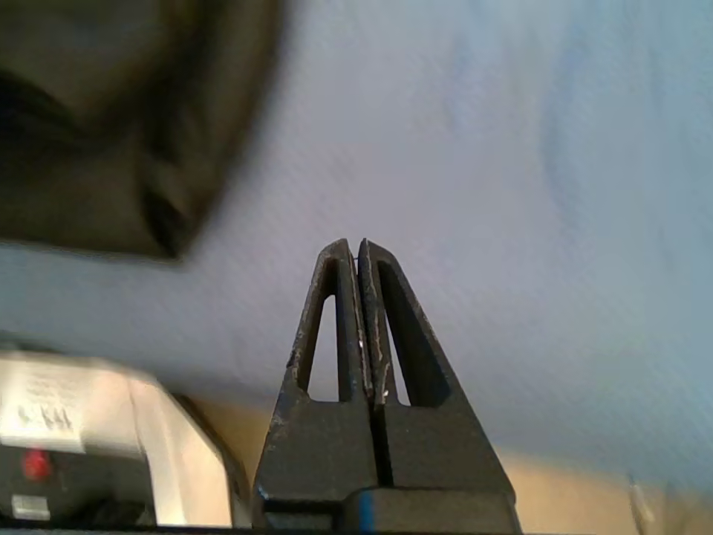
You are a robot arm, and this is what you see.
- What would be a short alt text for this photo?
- Black gripper above a pale blue surface
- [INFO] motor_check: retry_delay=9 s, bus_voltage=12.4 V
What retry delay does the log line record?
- The log line records a retry delay of 9 s.
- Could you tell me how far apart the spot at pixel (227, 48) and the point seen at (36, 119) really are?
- approximately 11.4cm
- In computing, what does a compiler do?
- A compiler translates source code into a lower-level form, such as machine code, that a computer can run.
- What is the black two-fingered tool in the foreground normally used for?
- Grasping and picking up objects
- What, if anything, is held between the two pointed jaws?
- Nothing
